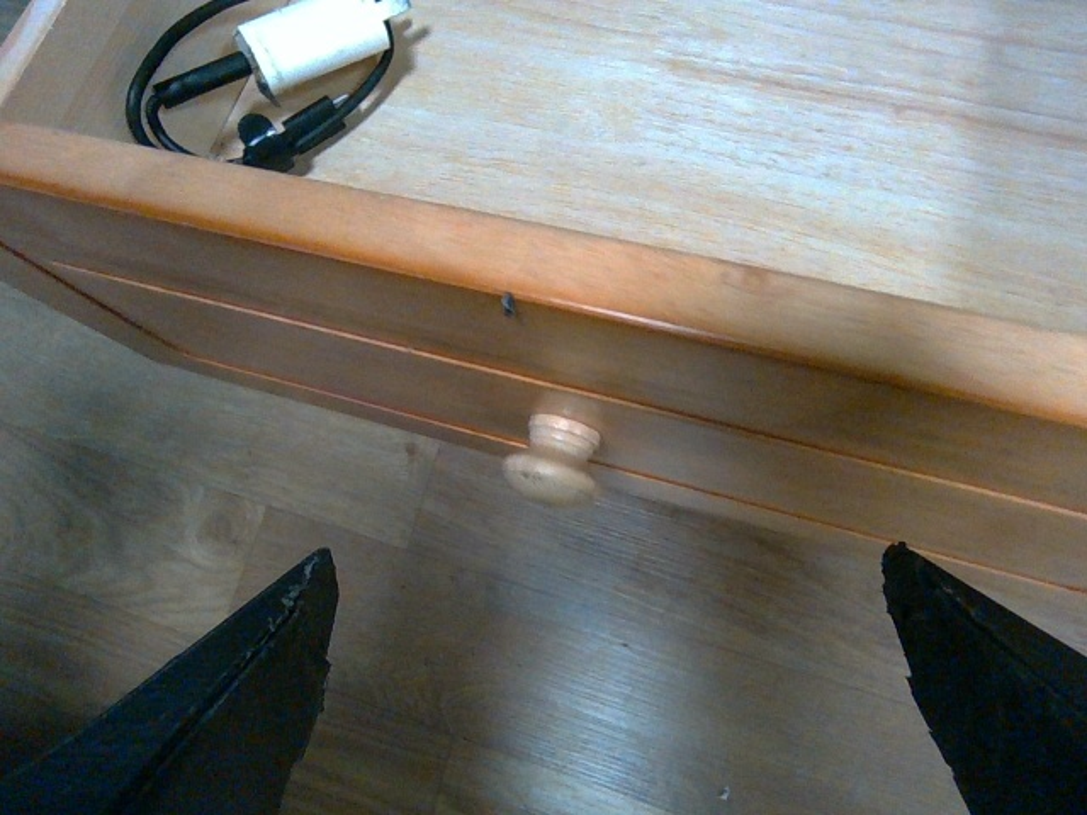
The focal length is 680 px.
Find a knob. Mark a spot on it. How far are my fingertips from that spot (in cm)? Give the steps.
Where the fingertips would meet: pixel (596, 567), depth ≈ 10.0 cm
Knob: pixel (552, 460), depth ≈ 15.7 cm
Ahead = object depth - fingertip depth = 15.7 - 10.0 = 5.7 cm
Right of the fingertips ≈ -0.6 cm
Down from the fingertips ≈ -1.2 cm
Straight-line distance = √(ahead² + right² + down²) = √(5.7² + (-0.6)² + (-1.2)²) = 5.9 cm
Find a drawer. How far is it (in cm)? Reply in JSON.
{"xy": [712, 297], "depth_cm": 9.9}
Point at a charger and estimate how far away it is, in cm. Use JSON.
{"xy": [321, 44], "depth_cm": 22.9}
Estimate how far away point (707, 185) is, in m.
0.224
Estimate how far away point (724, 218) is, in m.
0.220
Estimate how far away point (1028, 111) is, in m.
0.218
